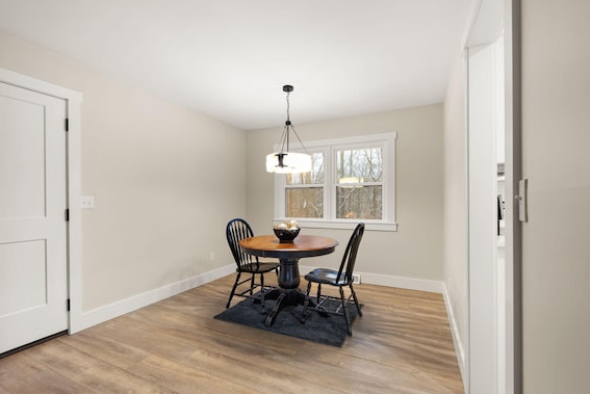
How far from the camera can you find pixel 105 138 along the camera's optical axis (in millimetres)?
2756

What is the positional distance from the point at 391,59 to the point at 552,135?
2.17 metres

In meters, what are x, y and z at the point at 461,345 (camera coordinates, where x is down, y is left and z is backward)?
(1.05, -1.17, -2.07)

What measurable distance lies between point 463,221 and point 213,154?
11.1 ft

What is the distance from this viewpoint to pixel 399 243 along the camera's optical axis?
3931 millimetres

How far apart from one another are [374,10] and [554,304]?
190cm

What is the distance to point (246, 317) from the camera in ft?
9.28

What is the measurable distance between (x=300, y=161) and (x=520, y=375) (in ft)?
7.71

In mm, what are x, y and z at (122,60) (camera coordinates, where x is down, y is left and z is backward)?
(-1226, 1555, -2500)

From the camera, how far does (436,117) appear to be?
3.74 metres

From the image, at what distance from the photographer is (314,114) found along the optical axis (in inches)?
162

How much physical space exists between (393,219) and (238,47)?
2898mm

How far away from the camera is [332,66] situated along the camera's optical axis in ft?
8.68

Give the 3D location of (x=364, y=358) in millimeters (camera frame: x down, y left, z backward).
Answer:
(1207, -518, -2173)

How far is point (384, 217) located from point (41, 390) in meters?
3.77

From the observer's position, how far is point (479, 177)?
1730 mm

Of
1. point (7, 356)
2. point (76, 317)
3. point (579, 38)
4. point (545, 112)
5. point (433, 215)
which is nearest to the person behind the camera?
point (579, 38)

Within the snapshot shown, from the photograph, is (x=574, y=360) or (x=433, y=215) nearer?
(x=574, y=360)

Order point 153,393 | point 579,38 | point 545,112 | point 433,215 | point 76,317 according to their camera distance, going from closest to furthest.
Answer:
point 579,38 → point 545,112 → point 153,393 → point 76,317 → point 433,215

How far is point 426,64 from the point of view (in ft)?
8.77

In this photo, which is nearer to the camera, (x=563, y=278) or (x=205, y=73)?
(x=563, y=278)

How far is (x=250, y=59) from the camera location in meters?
2.49

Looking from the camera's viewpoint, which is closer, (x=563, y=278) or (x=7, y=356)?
(x=563, y=278)
